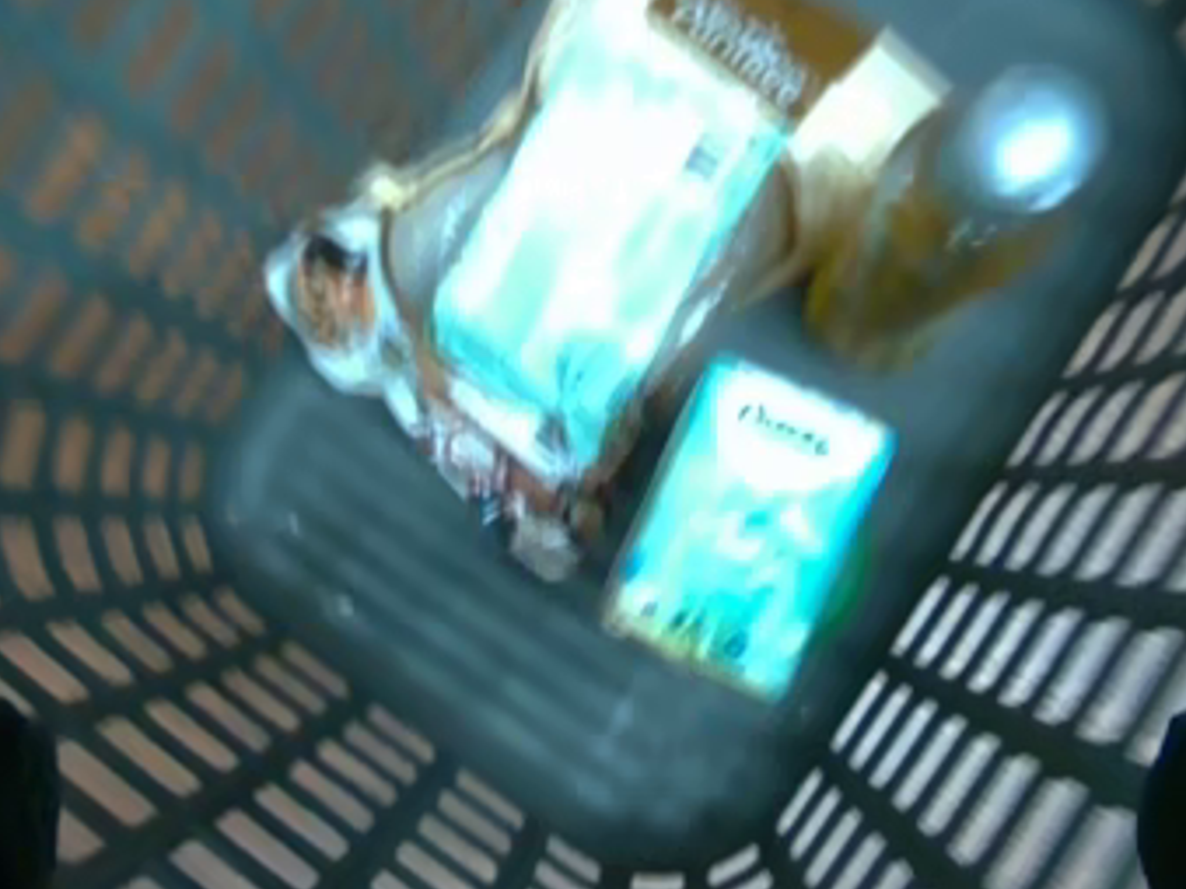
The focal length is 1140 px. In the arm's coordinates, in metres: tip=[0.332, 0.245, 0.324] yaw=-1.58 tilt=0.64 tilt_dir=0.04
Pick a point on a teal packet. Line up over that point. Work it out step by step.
Teal packet: at (774, 463)
Going straight down, the gripper lands at: (611, 621)
Gap right in the picture ≈ 0.043 m
Gap up in the picture ≈ 0.043 m
Picture right, in the arm's axes = (cos(yaw), sin(yaw)) = (cos(-1.58), sin(-1.58)) = (-0.009, -1.000)
Picture up, in the arm's axes = (-sin(yaw), cos(yaw)) = (1.000, -0.009)
Move = gap right * picture right + gap up * picture up = 0.043 * (-0.009, -1.000) + 0.043 * (1.000, -0.009) = (0.043, -0.043) m
Target = tip + move = (0.332, 0.245) + (0.043, -0.043) = (0.375, 0.202) m
Distance to move = sqrt(0.043^2 + (-0.043)^2) = 0.061 m
Lined up to begin with (within 0.02 m)? 0.061 >= 0.02, so no
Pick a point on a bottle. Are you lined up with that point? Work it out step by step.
Bottle: at (977, 187)
Going straight down, the gripper lands at: (611, 621)
Gap right in the picture ≈ 0.084 m
Gap up in the picture ≈ 0.101 m
Picture right, in the arm's axes = (cos(yaw), sin(yaw)) = (cos(-1.58), sin(-1.58)) = (-0.009, -1.000)
Picture up, in the arm's axes = (-sin(yaw), cos(yaw)) = (1.000, -0.009)
Move = gap right * picture right + gap up * picture up = 0.084 * (-0.009, -1.000) + 0.101 * (1.000, -0.009) = (0.100, -0.085) m
Target = tip + move = (0.332, 0.245) + (0.100, -0.085) = (0.432, 0.160) m
Distance to move = sqrt(0.100^2 + (-0.085)^2) = 0.131 m
Lined up (within 0.02 m)? 0.131 >= 0.02, so no
